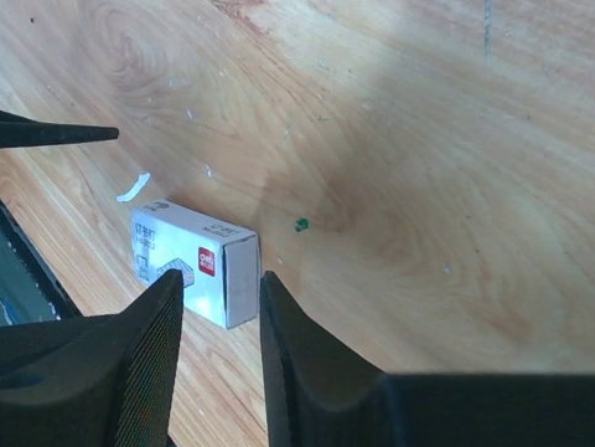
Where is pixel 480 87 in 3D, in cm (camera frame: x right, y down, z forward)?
(3.8, -2.8, 11.5)

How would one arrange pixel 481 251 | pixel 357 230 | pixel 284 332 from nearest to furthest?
pixel 284 332 → pixel 481 251 → pixel 357 230

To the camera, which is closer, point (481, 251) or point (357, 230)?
point (481, 251)

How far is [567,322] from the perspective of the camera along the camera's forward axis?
116 millimetres

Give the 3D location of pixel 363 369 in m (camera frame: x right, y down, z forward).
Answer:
(0.010, 0.022, 0.084)

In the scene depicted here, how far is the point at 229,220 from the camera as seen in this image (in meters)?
0.183

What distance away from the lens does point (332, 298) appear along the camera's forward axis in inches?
6.28

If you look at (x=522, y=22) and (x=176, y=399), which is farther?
(x=176, y=399)

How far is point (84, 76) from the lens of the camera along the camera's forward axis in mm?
227

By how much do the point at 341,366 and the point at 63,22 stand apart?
215 mm

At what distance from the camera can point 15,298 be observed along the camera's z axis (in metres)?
0.383

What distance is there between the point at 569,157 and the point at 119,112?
16.9cm

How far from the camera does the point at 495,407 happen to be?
0.034 metres

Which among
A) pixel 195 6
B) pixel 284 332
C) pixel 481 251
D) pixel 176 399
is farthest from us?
pixel 176 399

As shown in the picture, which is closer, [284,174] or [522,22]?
[522,22]

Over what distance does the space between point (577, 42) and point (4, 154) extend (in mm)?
326

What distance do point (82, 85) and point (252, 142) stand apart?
11.1 cm

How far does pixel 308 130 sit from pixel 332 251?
35 millimetres

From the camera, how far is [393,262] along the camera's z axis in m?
0.141

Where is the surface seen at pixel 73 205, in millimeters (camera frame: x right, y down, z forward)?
(-118, -9, 270)

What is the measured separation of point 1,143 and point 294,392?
127 millimetres

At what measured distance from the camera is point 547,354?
0.121 m

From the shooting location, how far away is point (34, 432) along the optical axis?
1.76 inches
